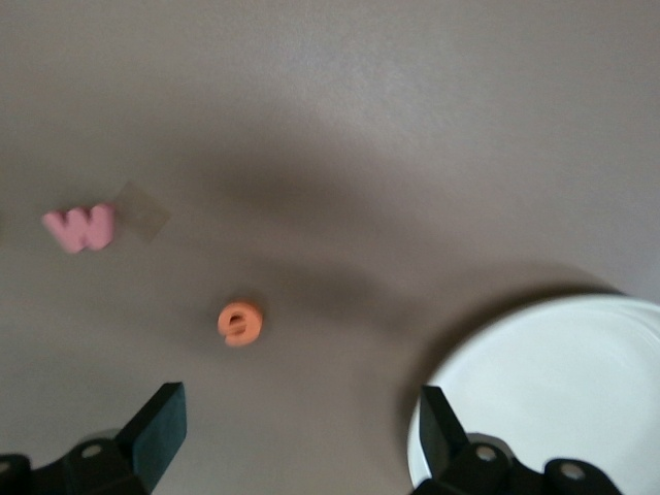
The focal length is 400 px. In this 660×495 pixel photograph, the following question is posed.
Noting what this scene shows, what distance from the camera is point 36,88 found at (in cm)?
20.6

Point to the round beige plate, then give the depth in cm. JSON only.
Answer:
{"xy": [546, 392], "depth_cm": 25.9}

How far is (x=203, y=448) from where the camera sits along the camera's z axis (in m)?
0.274

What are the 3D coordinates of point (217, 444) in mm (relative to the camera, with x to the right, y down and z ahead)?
(-80, 135, 273)

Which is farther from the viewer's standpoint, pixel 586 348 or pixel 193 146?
pixel 586 348

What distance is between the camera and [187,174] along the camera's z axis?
220mm

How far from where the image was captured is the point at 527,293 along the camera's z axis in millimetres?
242

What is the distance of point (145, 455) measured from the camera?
0.117 meters

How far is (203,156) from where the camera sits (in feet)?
0.713

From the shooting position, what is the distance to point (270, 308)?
0.801 feet

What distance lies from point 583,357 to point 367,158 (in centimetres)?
18.7

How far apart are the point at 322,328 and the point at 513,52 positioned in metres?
0.186

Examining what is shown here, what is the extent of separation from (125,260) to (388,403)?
188 mm

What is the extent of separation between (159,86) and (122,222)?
3.11 inches

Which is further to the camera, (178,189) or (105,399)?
(105,399)

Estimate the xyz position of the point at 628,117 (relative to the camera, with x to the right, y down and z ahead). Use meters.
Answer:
(0.160, -0.071, 0.213)

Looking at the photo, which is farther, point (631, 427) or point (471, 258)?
point (631, 427)

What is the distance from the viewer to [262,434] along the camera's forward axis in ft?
0.889
